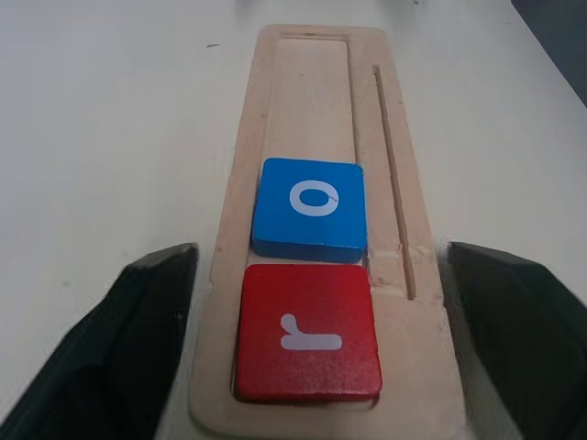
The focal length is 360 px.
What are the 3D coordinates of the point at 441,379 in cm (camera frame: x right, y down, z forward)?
(3.4, 3.6, 8.2)

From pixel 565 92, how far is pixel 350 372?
175mm

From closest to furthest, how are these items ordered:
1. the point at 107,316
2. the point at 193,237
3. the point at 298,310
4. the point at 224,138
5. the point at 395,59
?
the point at 107,316 < the point at 298,310 < the point at 193,237 < the point at 224,138 < the point at 395,59

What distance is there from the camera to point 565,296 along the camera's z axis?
6.6cm

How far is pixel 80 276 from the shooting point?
11.1cm

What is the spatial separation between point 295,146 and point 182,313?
0.074 m

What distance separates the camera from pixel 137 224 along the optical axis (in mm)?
123

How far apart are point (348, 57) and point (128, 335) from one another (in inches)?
6.16

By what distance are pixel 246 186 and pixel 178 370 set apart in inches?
2.32

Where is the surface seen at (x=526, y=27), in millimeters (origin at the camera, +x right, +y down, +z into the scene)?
(131, -112, 204)

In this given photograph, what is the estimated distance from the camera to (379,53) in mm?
173

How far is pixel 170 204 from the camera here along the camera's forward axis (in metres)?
0.128

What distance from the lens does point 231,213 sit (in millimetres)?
112

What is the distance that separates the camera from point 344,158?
0.435 ft

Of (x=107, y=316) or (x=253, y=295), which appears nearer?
(x=107, y=316)

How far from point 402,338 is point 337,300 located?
0.72 inches

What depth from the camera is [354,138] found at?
138mm

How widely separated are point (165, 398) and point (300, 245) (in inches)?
1.89

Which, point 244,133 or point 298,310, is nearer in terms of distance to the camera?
point 298,310

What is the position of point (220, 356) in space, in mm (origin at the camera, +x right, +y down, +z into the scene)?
(-17, 31, 84)

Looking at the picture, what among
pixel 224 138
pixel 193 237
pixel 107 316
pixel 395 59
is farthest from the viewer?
pixel 395 59

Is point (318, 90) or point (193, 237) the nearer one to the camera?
point (193, 237)

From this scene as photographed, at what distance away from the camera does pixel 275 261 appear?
0.103m
